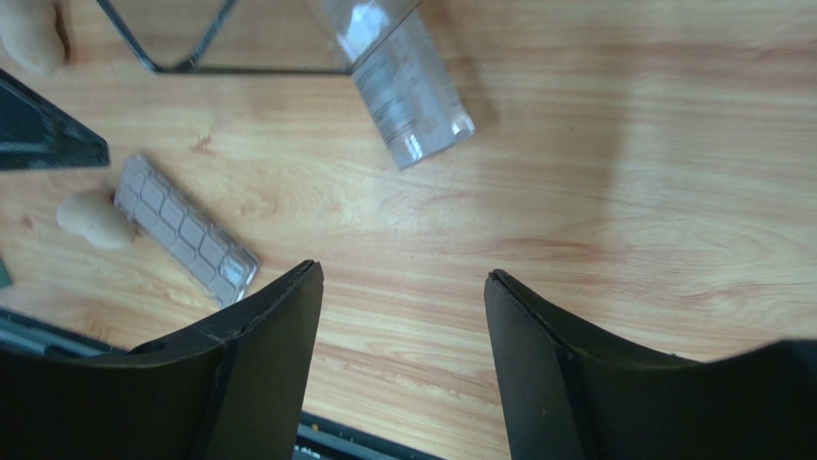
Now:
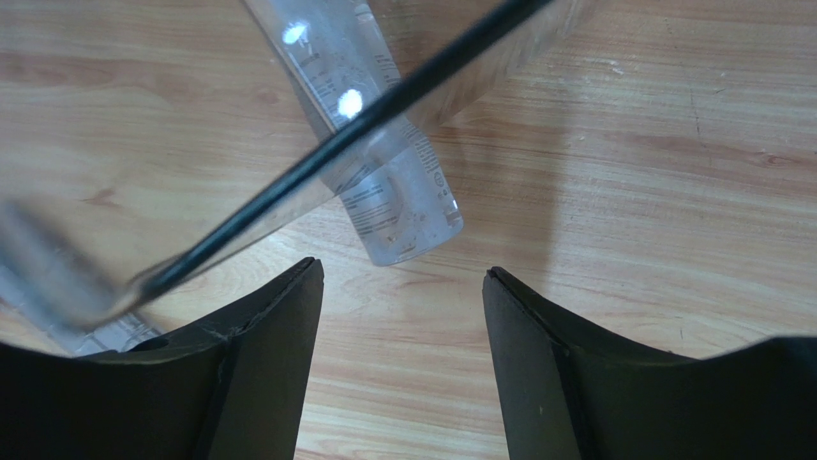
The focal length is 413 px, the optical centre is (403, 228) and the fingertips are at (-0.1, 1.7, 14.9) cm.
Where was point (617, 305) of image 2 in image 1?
[619, 210]
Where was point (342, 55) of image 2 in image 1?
out of view
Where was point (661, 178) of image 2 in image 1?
[653, 83]
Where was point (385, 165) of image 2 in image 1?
[403, 75]
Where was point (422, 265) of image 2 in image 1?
[445, 182]
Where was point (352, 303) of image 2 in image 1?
[388, 220]
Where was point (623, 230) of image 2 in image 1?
[620, 137]
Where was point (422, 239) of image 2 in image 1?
[433, 141]
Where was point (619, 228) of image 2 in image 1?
[617, 135]
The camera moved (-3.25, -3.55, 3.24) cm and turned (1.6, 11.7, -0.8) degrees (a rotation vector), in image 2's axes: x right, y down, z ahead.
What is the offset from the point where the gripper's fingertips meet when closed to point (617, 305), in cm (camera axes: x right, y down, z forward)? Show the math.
Same point in image 1: (619, 210)
Lens distortion: small
Corrected for the turn = (619, 210) rotated by (-1.6, -11.7, 0.8) degrees = (521, 225)
Disparity in x = 521 − 617 = -96 px
Pixels from centre = 521 − 403 = 118 px
Depth = (focal length × move right − pixels from centre × move ahead) / disparity = (413 × (-3.25) − 118 × 3.24) / (-96) = (-1342.25 − 382.32) / (-96) = -1724.57 / (-96) = 18.0 cm
Right of the camera = (x − centre x) × depth / focal length = (617 − 403) × 18.0 / 413 = 9.3 cm
Down from the camera = (y − centre y) × depth / focal length = (305 − 228) × 18.0 / 413 = 3.4 cm
From the fingertips = (right, down, depth) − fingertips = (9.3, 3.4, 18.0) − (-0.1, 1.7, 14.9) = (9.4, 1.7, 3.1) cm
Between the fingers? no
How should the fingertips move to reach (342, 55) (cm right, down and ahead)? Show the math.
Same point in image 1: out of view, so can't triangulate
Depth ≈ 14.6 cm
Right of the camera = (x − centre x) × depth / focal length = (342 − 403) × 14.6 / 413 = -2.2 cm
Down from the camera = (y − centre y) × depth / focal length = (55 − 228) × 14.6 / 413 = -6.1 cm
From the fingertips = (right, down, depth) − fingertips = (-2.2, -6.1, 14.6) − (-0.1, 1.7, 14.9) = (-2.1, -7.8, -0.3) cm
Between the fingers? no
